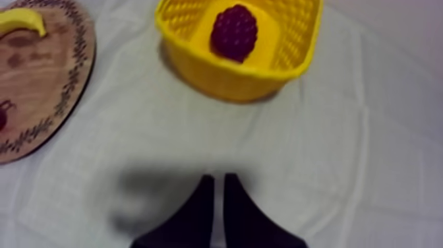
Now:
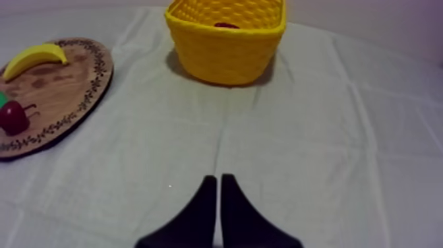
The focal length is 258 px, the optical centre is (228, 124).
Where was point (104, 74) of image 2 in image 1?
[84, 63]
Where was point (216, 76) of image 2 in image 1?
[213, 91]
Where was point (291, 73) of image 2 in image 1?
[302, 86]
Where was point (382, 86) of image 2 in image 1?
[396, 118]
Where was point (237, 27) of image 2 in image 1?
[255, 3]
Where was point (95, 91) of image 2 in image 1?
[73, 89]
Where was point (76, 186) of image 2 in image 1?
[57, 209]
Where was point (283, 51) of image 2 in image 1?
hidden
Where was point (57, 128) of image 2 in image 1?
[34, 136]
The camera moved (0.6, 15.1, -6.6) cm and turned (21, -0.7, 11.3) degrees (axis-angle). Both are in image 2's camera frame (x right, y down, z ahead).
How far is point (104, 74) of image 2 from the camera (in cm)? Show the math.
Same point in image 1: (84, 63)
Lens distortion: too large to triangulate
Estimated depth ≈ 37.8 cm
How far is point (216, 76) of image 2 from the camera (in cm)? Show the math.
Same point in image 1: (213, 91)
Lens distortion: small
Without the rotation = (213, 91) rotated by (-21, 0.7, -11.3) degrees = (219, 190)
Parallax in y = 190 − 76 = 114 px
Pixels from centre = 190 − 124 = 66 px
Depth = (focal length × move down − pixels from centre × move ahead) ÷ parallax = (258 × 15.1 − 66 × (-6.6)) ÷ 114 = (3895.8 − (-435.6)) ÷ 114 = 4331.4 ÷ 114 = 38.0 cm
